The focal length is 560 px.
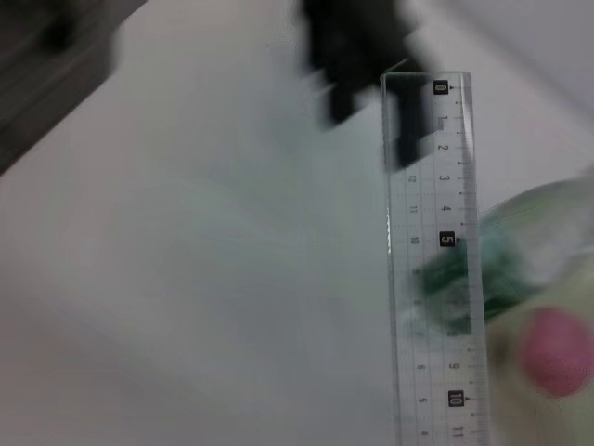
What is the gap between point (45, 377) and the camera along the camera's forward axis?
0.28m

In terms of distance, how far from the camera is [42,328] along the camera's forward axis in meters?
0.29

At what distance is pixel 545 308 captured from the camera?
1.406 feet

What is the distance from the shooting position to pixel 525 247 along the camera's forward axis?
0.34 meters

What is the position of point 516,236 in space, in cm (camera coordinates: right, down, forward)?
(12.6, 0.7, 33.6)

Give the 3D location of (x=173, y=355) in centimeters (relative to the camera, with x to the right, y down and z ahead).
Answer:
(-7.3, 7.4, 31.7)

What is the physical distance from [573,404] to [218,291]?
0.31 meters

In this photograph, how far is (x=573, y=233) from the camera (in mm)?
328

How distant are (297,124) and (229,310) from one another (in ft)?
0.65

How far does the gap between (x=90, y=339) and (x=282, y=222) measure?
16.4cm

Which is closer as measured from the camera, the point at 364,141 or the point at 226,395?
the point at 226,395

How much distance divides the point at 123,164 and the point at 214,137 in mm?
80

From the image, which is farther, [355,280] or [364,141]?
[364,141]

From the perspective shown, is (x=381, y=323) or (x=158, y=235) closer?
(x=158, y=235)

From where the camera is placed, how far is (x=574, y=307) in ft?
1.68

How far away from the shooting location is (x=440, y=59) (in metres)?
0.69

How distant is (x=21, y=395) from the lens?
0.27m
